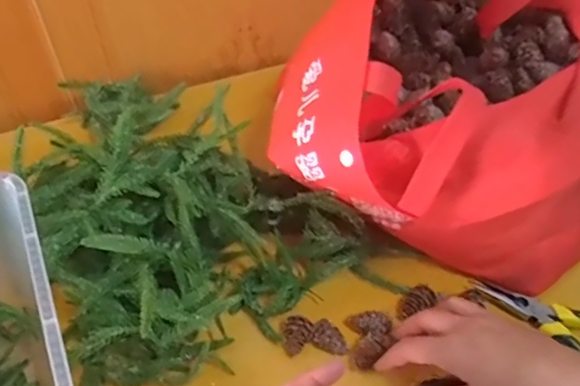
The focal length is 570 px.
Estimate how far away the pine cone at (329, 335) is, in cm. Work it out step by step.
Edges: (310, 340), (345, 340)
True size ~ 3.0 cm
Size in pixels = 345 - 310 = 35 px
Depth = focal length * true size / size in pixels = 570 * 3.0 / 35 = 48.9 cm
